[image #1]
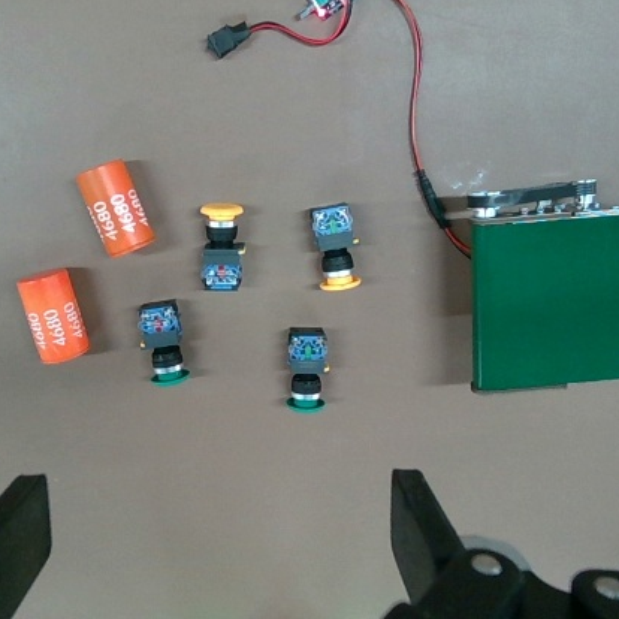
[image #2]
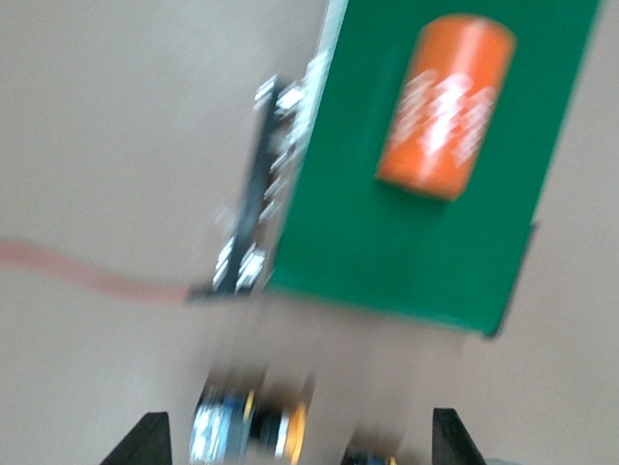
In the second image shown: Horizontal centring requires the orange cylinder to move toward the left.
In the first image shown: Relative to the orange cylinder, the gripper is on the right.
